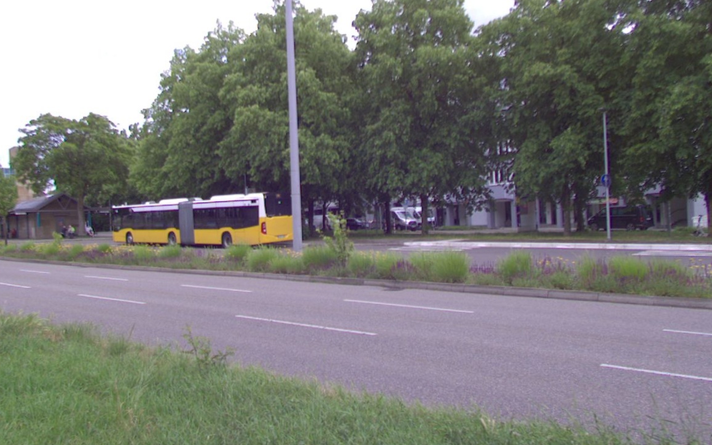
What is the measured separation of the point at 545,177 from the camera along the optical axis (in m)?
31.4

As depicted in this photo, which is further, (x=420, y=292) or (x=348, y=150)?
(x=348, y=150)

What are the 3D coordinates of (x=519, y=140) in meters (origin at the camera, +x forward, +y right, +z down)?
(35.79, 9.22, -4.53)

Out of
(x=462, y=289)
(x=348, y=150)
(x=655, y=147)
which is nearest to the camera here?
(x=462, y=289)

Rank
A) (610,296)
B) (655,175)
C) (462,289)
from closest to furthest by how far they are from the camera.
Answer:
(610,296) < (462,289) < (655,175)

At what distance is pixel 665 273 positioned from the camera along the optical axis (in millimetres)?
12518

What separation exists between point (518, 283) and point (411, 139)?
76.8 ft

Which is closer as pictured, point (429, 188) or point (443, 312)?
point (443, 312)

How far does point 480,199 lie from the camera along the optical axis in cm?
3793

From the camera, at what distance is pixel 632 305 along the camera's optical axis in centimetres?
1232

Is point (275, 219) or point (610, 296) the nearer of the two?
point (610, 296)

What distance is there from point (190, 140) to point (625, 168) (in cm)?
2638

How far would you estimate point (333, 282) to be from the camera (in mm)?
17536

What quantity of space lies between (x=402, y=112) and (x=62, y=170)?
37.8m

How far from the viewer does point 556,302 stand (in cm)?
1323

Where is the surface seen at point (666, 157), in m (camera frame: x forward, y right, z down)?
(28.78, 13.87, -2.85)

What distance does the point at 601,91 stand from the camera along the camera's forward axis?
33044mm

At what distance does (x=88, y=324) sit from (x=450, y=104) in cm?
2961

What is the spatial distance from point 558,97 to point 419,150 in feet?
32.4

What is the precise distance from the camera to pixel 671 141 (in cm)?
2829

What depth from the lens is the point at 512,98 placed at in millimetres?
32759

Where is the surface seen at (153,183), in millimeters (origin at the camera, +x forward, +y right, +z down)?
(46347, -15715, -2912)

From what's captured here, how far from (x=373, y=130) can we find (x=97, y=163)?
1507 inches
